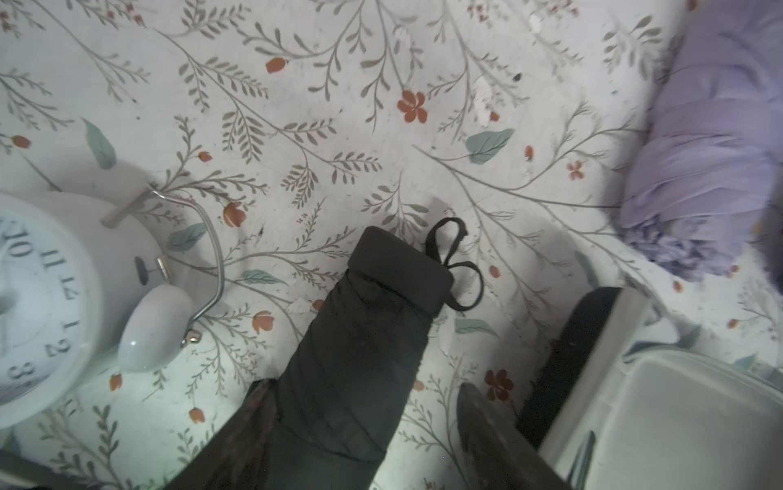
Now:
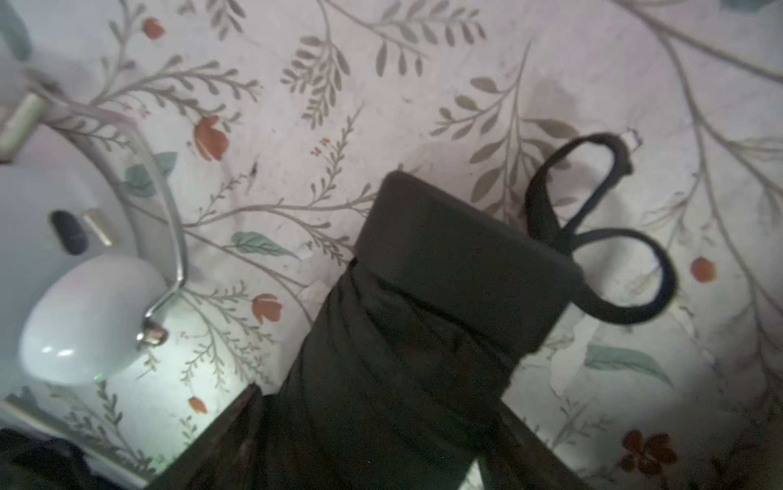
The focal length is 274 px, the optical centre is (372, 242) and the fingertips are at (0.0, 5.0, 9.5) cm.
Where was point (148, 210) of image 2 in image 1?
[182, 259]
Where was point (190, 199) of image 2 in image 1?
[215, 250]
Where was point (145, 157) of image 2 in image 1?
[187, 225]
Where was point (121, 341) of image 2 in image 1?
[172, 339]
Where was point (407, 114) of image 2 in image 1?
[348, 201]
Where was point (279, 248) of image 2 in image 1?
[274, 279]
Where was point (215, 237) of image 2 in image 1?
[230, 274]
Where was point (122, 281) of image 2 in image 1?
[179, 299]
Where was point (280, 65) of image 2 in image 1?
[280, 177]
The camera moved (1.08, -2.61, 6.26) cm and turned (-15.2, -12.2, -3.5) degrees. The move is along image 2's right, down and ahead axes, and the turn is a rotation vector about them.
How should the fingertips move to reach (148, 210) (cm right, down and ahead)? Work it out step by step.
Same point in image 1: (182, 259)
Lens distortion: small
With the camera's turn undone = (182, 259) rotated by (15.2, 12.2, 3.5) degrees = (257, 178)
Disparity in x = 257 - 148 = 109 px
Pixels from centre = 257 - 372 = -115 px
Depth = (focal length * move right - pixels from centre * move ahead) / disparity = (274 * 1.08 - (-115) * 6.26) / 109 = (295.92 - (-719.9)) / 109 = 1015.82 / 109 = 9.3 cm
Right of the camera = (x - centre x) * depth / focal length = (148 - 372) * 9.3 / 274 = -7.6 cm
Down from the camera = (y - centre y) * depth / focal length = (210 - 242) * 9.3 / 274 = -1.1 cm
Offset = (right, down, depth) - fingertips = (-7.6, -1.1, 9.3) - (0.0, 5.0, 9.5) = (-7.6, -6.1, -0.2) cm
Between the fingers? no
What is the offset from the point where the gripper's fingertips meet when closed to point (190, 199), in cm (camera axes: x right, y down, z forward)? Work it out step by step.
Same point in image 1: (215, 250)
Lens distortion: small
With the camera's turn undone = (215, 250) rotated by (15.2, 12.2, 3.5) degrees = (284, 171)
Disparity in x = 284 - 190 = 94 px
Pixels from centre = 284 - 372 = -88 px
Depth = (focal length * move right - pixels from centre * move ahead) / disparity = (274 * 1.08 - (-88) * 6.26) / 94 = (295.92 - (-550.88)) / 94 = 846.8 / 94 = 9.0 cm
Right of the camera = (x - centre x) * depth / focal length = (190 - 372) * 9.0 / 274 = -6.0 cm
Down from the camera = (y - centre y) * depth / focal length = (199 - 242) * 9.0 / 274 = -1.4 cm
Offset = (right, down, depth) - fingertips = (-6.0, -1.4, 9.0) - (0.0, 5.0, 9.5) = (-6.0, -6.4, -0.5) cm
Between the fingers? no
